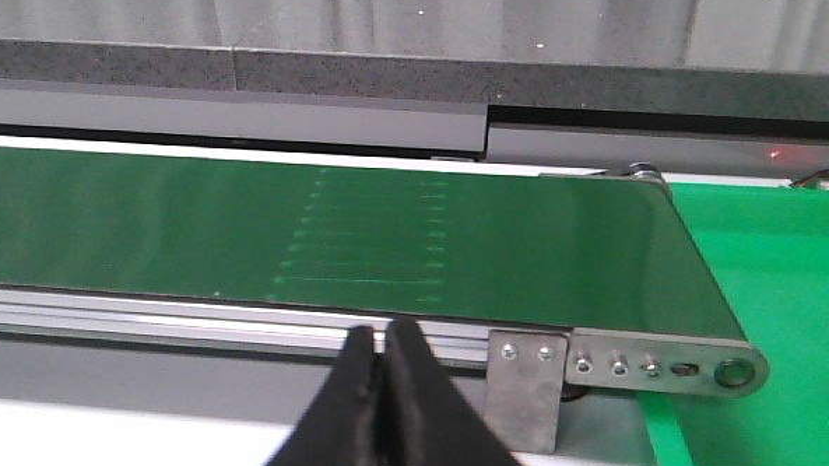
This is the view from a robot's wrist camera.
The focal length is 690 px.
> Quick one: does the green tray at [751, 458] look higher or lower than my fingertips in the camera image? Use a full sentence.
In the camera image, the green tray at [751, 458] appears lower than the fingertips.
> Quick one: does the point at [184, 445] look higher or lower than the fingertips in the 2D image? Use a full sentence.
The point at [184, 445] is lower in the 2D image.
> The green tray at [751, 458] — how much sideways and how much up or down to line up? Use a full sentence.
For a straight-on approach to the green tray at [751, 458], shift the end effector 16.9 cm to the right and 15.9 cm down.
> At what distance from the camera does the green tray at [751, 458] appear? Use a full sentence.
The camera sees the green tray at [751, 458] at a depth of 32.1 cm.
